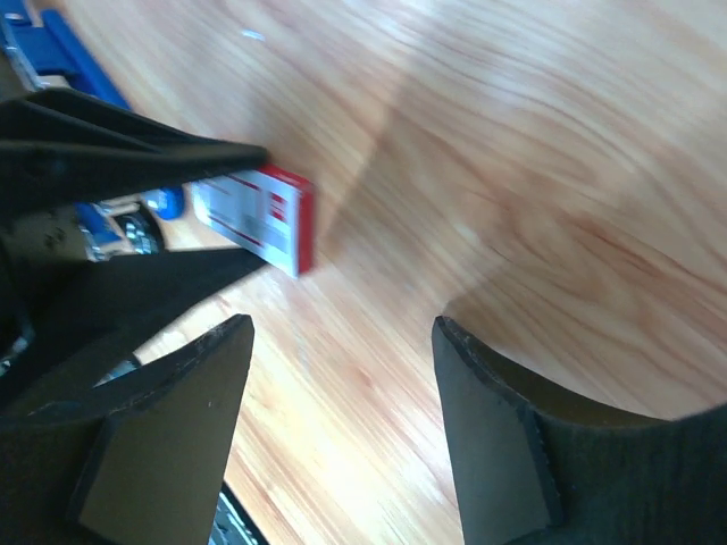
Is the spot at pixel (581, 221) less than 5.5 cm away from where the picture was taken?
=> No
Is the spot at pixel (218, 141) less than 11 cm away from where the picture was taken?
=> No
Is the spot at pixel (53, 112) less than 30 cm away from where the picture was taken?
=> Yes
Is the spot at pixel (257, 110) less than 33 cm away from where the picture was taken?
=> Yes
